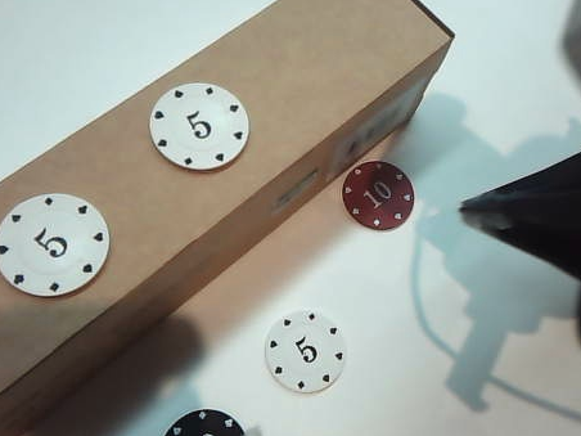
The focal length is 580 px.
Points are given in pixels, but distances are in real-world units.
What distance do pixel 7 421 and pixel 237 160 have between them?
13.2 centimetres

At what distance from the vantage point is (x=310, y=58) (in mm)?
254

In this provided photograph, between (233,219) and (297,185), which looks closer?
(233,219)

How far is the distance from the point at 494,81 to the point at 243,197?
7.55 inches

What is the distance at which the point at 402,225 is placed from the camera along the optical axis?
30.4cm

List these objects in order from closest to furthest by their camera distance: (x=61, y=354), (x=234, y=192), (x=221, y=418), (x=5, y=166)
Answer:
(x=61, y=354)
(x=234, y=192)
(x=221, y=418)
(x=5, y=166)

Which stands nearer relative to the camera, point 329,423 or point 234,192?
point 234,192

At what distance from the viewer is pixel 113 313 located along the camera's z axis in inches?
8.53

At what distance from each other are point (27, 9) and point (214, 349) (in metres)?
0.21

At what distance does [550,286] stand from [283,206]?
14.8 centimetres

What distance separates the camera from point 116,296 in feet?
0.69

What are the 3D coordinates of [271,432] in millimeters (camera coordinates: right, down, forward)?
(-8, 98, 263)

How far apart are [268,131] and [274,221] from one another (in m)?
0.06

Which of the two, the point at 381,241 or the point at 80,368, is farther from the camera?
the point at 381,241

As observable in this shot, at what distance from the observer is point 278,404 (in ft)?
0.88

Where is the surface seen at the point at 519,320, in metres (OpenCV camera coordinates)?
(0.117, 0.053, 0.293)

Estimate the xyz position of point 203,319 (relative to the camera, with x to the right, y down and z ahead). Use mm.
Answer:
(-41, 48, 277)

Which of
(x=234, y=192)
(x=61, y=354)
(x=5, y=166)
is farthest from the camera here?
(x=5, y=166)

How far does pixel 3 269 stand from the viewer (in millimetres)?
208

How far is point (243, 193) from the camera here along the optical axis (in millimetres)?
230

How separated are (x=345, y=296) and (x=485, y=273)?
7.6 cm

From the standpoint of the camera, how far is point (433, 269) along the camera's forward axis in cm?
29.8

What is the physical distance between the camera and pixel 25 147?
0.976 ft
